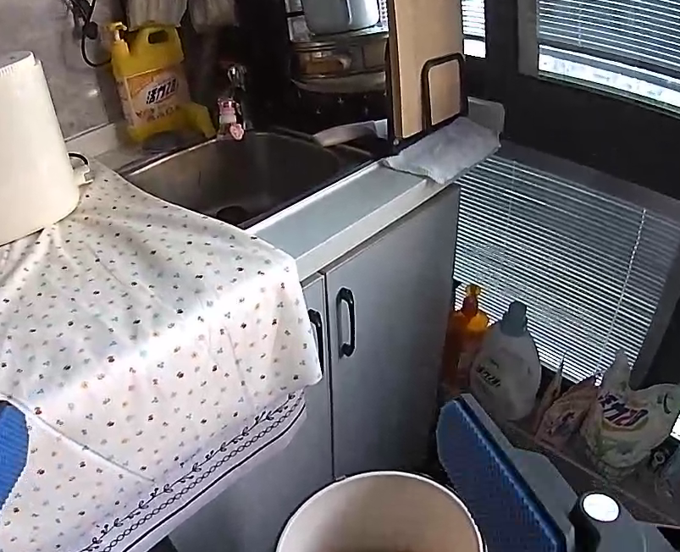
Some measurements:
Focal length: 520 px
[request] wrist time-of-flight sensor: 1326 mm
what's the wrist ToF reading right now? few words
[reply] 1326 mm
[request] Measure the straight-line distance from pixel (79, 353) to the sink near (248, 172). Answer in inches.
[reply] 22.6 in
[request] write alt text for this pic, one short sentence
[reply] A kitchen corner with a metal sink, grey cabinets and cleaning bottles by a window with blinds.
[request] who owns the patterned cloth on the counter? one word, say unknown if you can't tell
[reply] Unknown
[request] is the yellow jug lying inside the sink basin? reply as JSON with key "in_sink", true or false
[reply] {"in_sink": false}
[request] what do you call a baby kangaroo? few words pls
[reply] A joey
